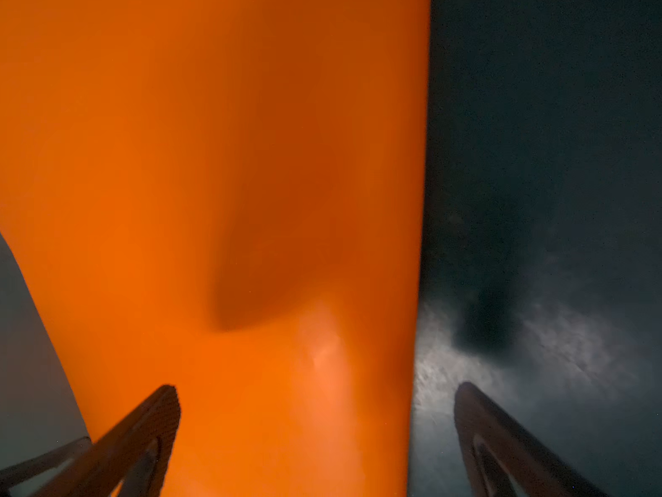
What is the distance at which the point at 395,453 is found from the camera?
0.117 meters

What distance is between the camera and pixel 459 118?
0.097 meters

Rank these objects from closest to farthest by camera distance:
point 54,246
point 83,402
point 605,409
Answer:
1. point 605,409
2. point 54,246
3. point 83,402

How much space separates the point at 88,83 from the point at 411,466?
0.204 m

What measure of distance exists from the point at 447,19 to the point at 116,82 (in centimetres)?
12.0

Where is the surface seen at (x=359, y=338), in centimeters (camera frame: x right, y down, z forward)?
(1.0, 3.1, 10.7)

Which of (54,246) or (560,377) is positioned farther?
(54,246)

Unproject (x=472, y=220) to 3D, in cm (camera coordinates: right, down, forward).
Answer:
(5.0, -0.9, 10.3)

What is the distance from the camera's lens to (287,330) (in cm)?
10.9

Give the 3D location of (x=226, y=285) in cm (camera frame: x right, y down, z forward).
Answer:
(-4.2, 1.4, 10.9)

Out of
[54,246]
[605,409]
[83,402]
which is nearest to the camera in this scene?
[605,409]

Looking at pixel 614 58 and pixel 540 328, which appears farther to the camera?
pixel 540 328

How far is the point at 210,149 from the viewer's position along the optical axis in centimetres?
10.0

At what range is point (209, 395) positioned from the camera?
125mm

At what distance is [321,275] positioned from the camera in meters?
0.104

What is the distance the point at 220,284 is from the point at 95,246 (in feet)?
0.227

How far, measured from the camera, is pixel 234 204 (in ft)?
0.335

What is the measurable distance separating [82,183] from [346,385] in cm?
13.9

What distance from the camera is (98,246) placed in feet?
0.405

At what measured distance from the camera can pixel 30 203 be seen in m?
0.131

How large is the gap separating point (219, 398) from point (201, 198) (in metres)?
0.083

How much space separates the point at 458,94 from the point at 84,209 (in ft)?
0.525
